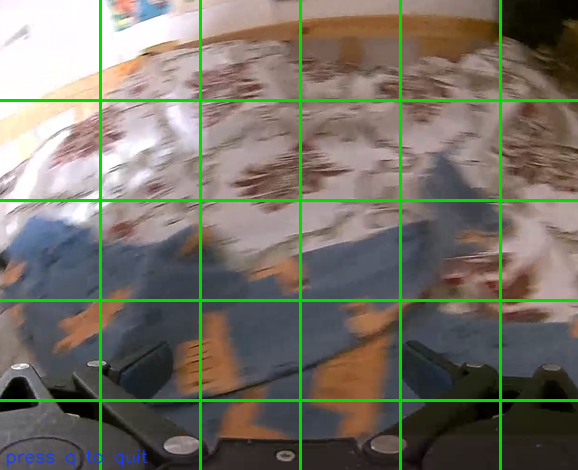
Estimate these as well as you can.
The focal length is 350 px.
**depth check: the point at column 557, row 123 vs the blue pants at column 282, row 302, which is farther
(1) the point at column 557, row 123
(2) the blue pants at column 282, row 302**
(1) the point at column 557, row 123

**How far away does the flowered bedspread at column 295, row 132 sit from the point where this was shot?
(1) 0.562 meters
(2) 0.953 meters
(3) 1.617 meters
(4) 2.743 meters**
(1) 0.562 meters

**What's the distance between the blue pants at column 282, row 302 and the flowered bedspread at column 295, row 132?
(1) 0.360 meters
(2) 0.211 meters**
(1) 0.360 meters

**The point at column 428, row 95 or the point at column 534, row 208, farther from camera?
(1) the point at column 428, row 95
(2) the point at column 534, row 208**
(1) the point at column 428, row 95

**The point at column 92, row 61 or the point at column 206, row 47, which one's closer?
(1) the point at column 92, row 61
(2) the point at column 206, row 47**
(2) the point at column 206, row 47

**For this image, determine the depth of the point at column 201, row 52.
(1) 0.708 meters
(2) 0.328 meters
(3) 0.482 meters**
(1) 0.708 meters

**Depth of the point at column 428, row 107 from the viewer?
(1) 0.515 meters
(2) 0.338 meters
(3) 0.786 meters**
(1) 0.515 meters

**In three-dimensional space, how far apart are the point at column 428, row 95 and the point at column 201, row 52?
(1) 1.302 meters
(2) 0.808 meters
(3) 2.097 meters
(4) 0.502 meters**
(4) 0.502 meters

